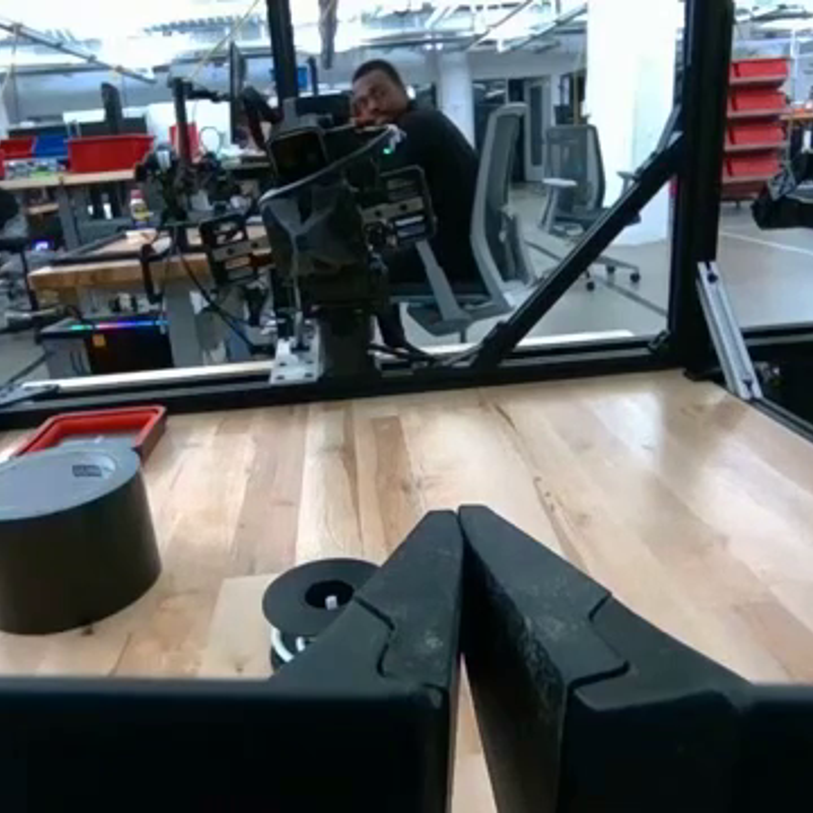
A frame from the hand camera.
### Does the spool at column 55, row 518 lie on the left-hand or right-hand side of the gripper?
My answer: left.

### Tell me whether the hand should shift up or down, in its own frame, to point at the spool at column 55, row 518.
Shift down.

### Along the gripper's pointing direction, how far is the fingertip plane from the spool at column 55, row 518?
Close to 0.258 meters.

